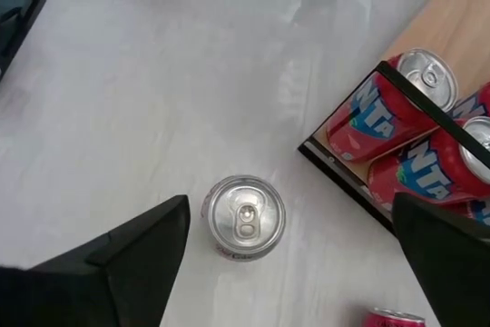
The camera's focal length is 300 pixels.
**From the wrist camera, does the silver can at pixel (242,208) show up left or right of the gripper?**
left

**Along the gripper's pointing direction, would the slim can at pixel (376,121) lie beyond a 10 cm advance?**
Yes.

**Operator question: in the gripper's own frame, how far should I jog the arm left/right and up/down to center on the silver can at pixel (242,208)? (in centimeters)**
left by 2.5 / down by 4.8

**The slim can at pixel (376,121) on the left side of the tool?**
No.

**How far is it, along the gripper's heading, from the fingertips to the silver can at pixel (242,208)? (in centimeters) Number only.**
8.9

